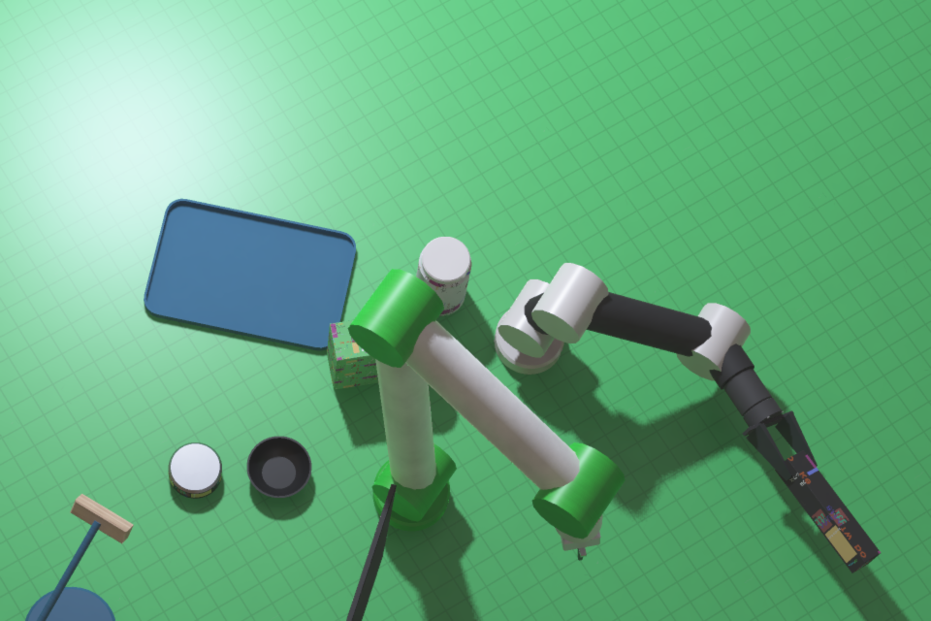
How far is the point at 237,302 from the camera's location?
4543 millimetres

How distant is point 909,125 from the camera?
187.60 inches

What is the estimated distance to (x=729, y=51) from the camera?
478.8 centimetres

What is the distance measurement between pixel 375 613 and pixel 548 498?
575 millimetres

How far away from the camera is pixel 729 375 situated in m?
4.420

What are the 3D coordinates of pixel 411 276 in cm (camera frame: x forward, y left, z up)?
(381.6, 7.4, 4.7)

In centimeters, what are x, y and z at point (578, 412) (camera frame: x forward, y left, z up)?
(452.5, -18.3, -16.6)

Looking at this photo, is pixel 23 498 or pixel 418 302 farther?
pixel 23 498

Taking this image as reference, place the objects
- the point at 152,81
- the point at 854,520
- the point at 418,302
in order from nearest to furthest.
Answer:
the point at 418,302 → the point at 854,520 → the point at 152,81

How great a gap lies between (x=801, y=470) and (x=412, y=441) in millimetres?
648

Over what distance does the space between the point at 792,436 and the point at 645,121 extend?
0.634 meters

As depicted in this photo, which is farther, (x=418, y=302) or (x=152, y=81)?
(x=152, y=81)

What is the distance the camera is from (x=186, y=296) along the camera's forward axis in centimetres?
453.9

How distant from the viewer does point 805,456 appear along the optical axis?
14.415 feet

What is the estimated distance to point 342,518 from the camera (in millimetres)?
4427

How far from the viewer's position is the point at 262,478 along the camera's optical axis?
174.59 inches

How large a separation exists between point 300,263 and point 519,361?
15.66 inches
